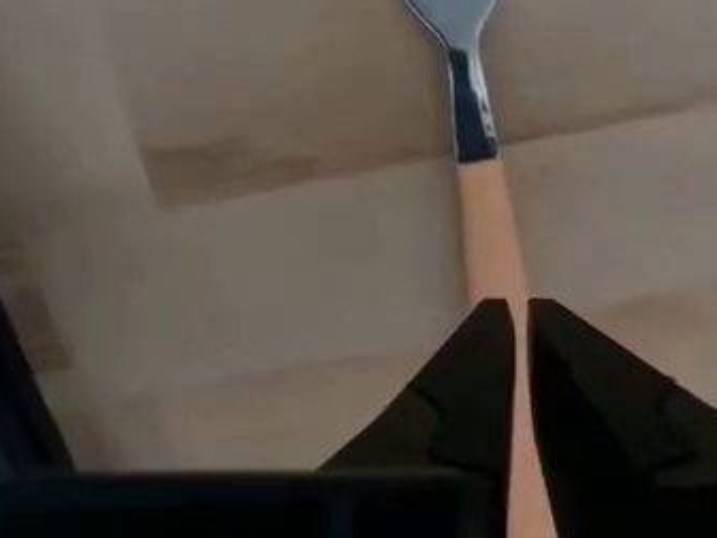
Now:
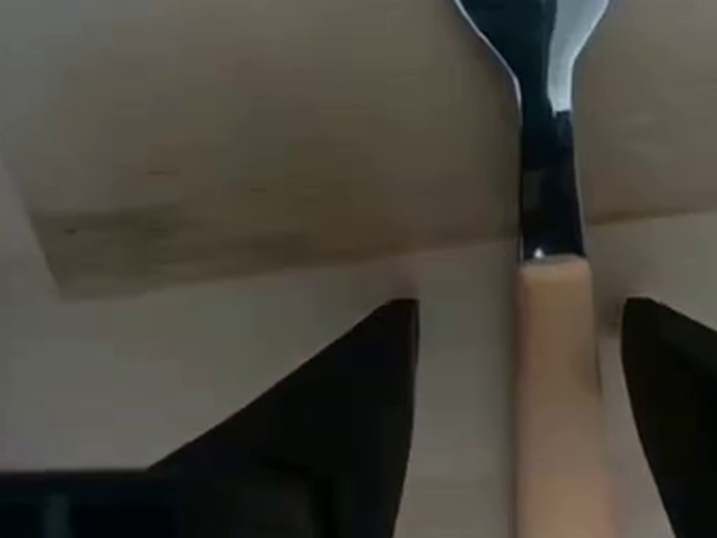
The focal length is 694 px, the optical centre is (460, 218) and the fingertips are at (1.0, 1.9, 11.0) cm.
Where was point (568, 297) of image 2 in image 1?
[489, 183]
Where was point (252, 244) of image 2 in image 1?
[284, 164]
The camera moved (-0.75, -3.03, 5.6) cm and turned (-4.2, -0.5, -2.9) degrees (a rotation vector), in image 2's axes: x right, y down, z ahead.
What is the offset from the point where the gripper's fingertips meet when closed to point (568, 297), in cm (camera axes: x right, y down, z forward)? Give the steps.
Same point in image 1: (489, 183)
Lens distortion: small
Corrected for the turn = (489, 183) rotated by (4.2, 0.5, 2.9) degrees = (498, 133)
Shift in y = 133 - 297 = -164 px
Pixels from centre = 133 - 218 = -85 px
Depth = (focal length · move down - pixels from centre · move ahead) / shift = (694 · (-3.03) - (-85) · 5.6) / (-164) = (-2102.82 - (-476)) / (-164) = -1626.82 / (-164) = 9.9 cm
Right of the camera = (x - centre x) · depth / focal length = (568 - 460) · 9.9 / 694 = 1.5 cm
Down from the camera = (y - centre y) · depth / focal length = (297 - 218) · 9.9 / 694 = 1.1 cm
Offset = (right, down, depth) - fingertips = (1.5, 1.1, 9.9) - (1.0, 1.9, 11.0) = (0.5, -0.8, -1.1) cm
Would closing now pinch that exact spot? maybe
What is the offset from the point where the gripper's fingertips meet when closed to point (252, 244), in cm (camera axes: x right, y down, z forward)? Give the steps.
Same point in image 1: (284, 164)
Lens distortion: small
Corrected for the turn = (284, 164) rotated by (4.2, 0.5, 2.9) degrees = (293, 104)
Shift in y = 104 - 244 = -140 px
Pixels from centre = 104 - 218 = -114 px
Depth = (focal length · move down - pixels from centre · move ahead) / shift = (694 · (-3.03) - (-114) · 5.6) / (-140) = (-2102.82 - (-638.4)) / (-140) = -1464.42 / (-140) = 10.5 cm
Right of the camera = (x - centre x) · depth / focal length = (252 - 460) · 10.5 / 694 = -3.1 cm
Down from the camera = (y - centre y) · depth / focal length = (244 - 218) · 10.5 / 694 = 0.4 cm
Offset = (right, down, depth) - fingertips = (-3.1, 0.4, 10.5) - (1.0, 1.9, 11.0) = (-4.1, -1.5, -0.5) cm
Would closing now pinch that exact spot? maybe
